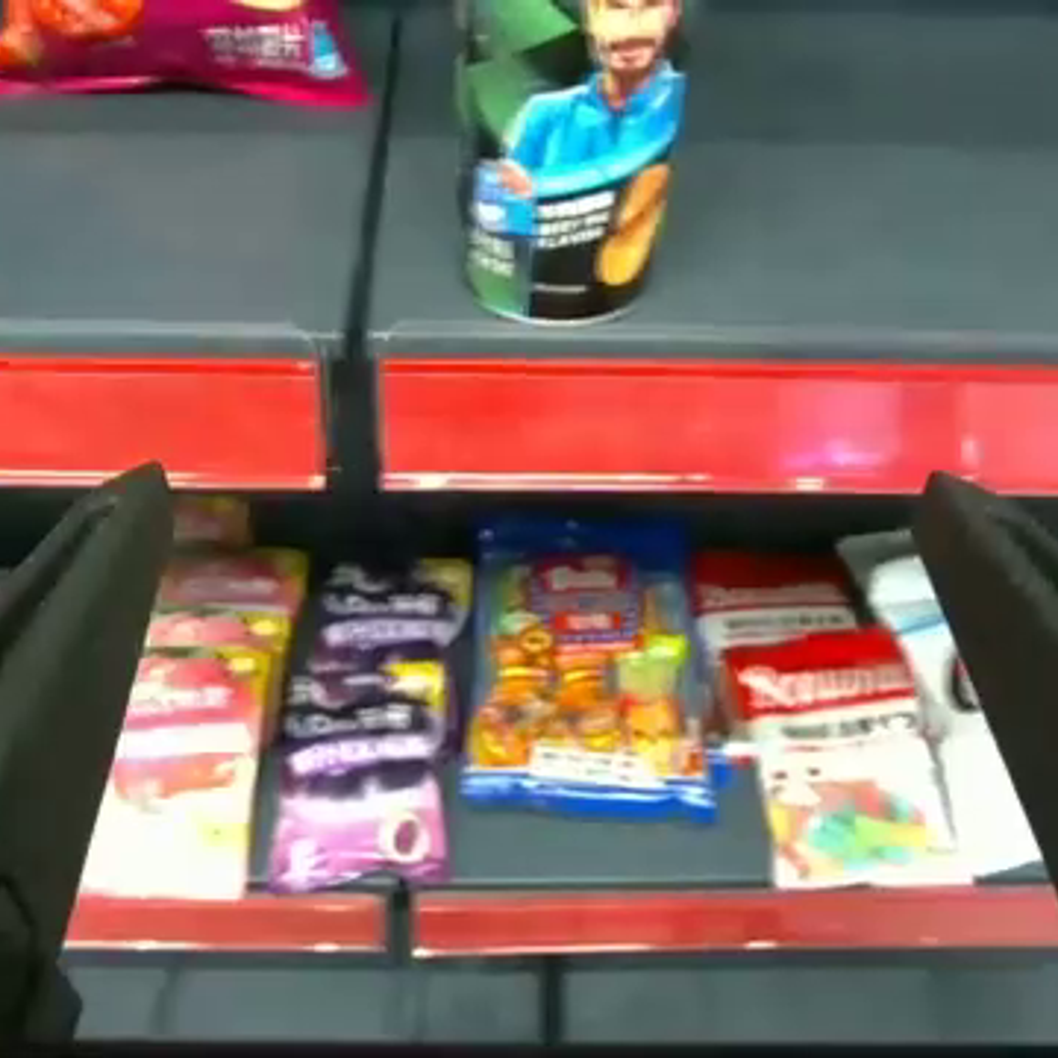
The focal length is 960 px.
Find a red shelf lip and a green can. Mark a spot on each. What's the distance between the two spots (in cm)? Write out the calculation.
Red shelf lip: at (841, 921), depth ≈ 61.4 cm
Green can: at (574, 83), depth ≈ 24.1 cm
Difference across the image ≈ 41.4 cm
Depth difference = 61.4 - 24.1 = 37.3 cm
Total distance = √(difference across the image² + depth difference²) = √(41.4² + 37.3²) = 55.7 cm
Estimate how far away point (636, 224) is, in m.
0.276
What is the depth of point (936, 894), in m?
0.609
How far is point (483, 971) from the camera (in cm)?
94.3
